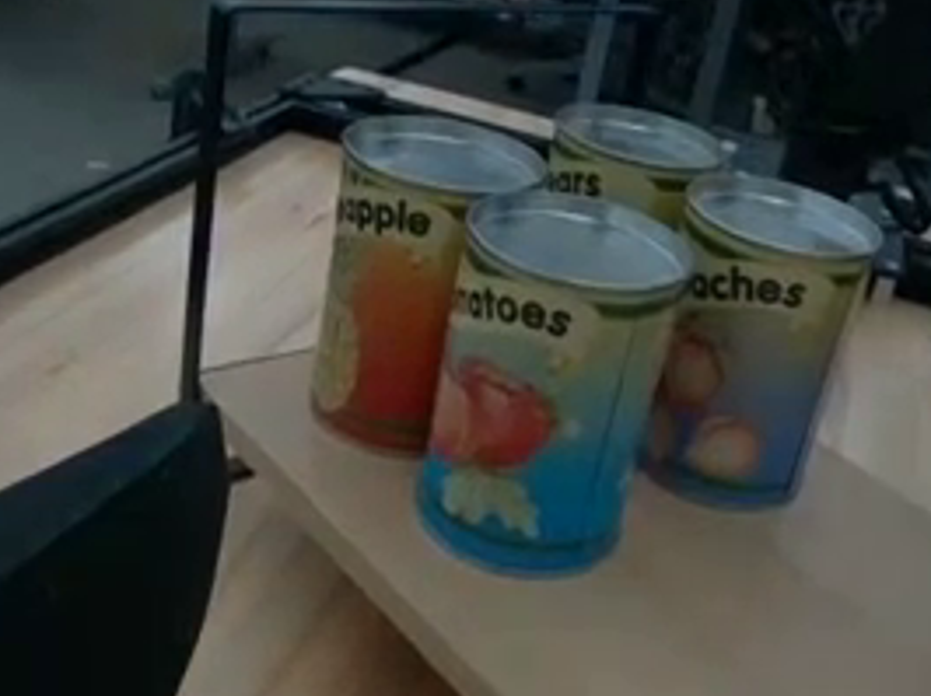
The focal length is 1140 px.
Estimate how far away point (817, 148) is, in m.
0.712
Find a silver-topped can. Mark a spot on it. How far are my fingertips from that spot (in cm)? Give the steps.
Where the fingertips would meet: at (647, 474), depth ≈ 11.0 cm
Silver-topped can: at (789, 246), depth ≈ 35.7 cm
Ahead = object depth - fingertip depth = 35.7 - 11.0 = 24.7 cm
Right of the fingertips ≈ 6.7 cm
Down from the fingertips ≈ -2.8 cm
Total distance = √(ahead² + right² + down²) = √(24.7² + 6.7² + (-2.8)²) = 25.7 cm
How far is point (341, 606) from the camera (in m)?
0.367
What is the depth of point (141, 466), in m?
0.088
